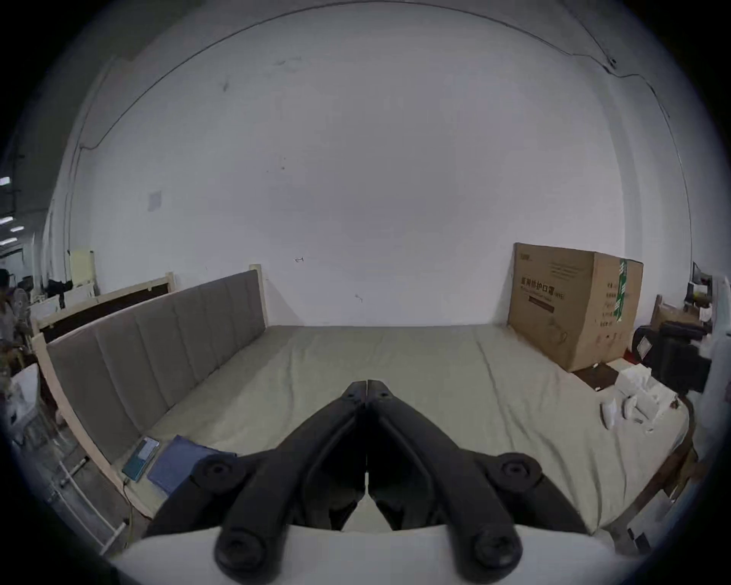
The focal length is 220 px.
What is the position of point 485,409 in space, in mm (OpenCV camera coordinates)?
(356, 346, 524)

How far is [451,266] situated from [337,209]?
0.696m

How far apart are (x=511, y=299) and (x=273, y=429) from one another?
1367 mm

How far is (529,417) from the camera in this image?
1.448 ft

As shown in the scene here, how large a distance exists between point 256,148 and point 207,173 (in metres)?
0.403

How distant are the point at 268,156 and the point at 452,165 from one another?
1.054 m

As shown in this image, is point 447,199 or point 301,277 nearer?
point 447,199

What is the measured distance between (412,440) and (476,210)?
4.144ft

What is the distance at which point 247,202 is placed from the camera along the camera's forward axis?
1.101 meters

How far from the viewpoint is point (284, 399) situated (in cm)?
60.7

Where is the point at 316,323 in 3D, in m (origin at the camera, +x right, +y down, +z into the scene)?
(-0.289, 0.178, 1.251)

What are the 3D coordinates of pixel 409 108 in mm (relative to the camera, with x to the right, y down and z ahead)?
(248, -1053, 921)

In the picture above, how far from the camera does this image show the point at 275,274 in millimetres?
1199

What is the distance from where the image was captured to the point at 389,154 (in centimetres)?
100.9

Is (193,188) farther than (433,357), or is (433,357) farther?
(193,188)

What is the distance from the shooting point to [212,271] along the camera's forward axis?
1205mm

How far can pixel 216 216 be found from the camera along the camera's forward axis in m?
1.120

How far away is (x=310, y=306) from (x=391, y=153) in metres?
0.979

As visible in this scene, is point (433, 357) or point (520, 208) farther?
point (520, 208)

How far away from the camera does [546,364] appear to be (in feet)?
2.233

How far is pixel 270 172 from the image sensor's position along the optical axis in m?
1.055
